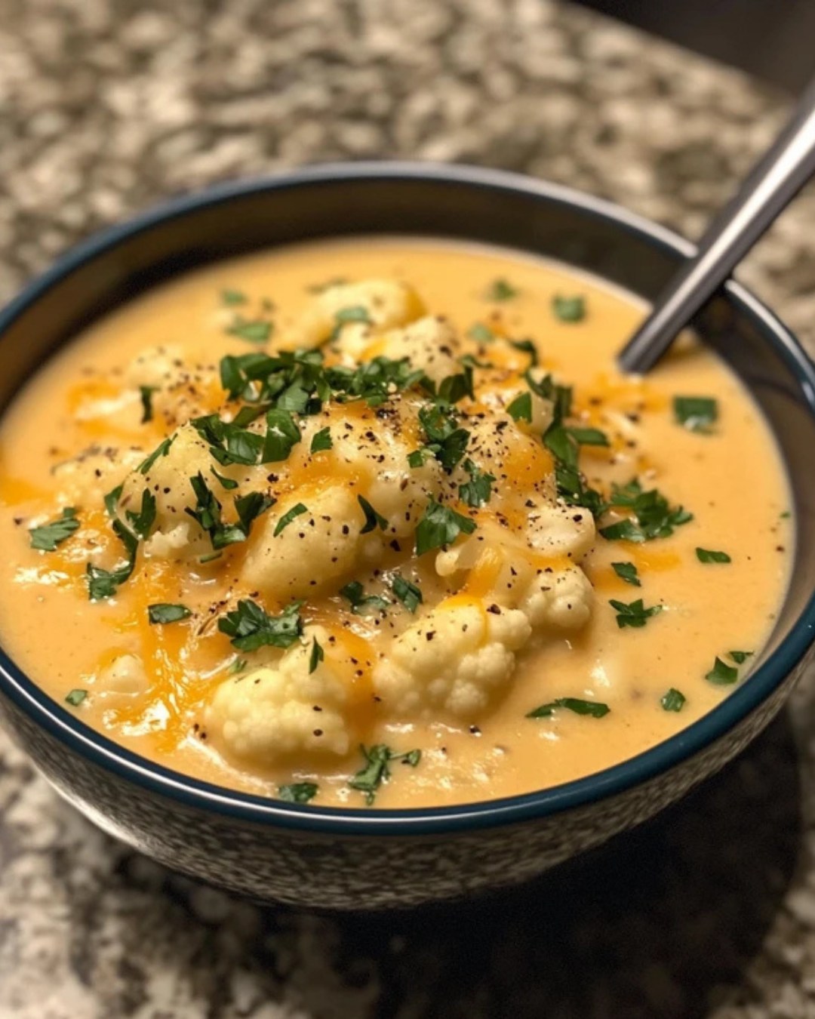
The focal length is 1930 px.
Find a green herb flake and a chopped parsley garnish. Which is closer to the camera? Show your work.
Green herb flake: pixel (261, 626), depth ≈ 36.5 cm
Chopped parsley garnish: pixel (644, 514), depth ≈ 40.2 cm
Comparison: 36.5 < 40.2
Closer: green herb flake
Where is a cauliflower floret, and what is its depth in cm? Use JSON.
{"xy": [451, 660], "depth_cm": 35.5}
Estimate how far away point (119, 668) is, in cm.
36.6
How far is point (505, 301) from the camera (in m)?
0.473
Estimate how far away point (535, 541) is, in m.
0.377
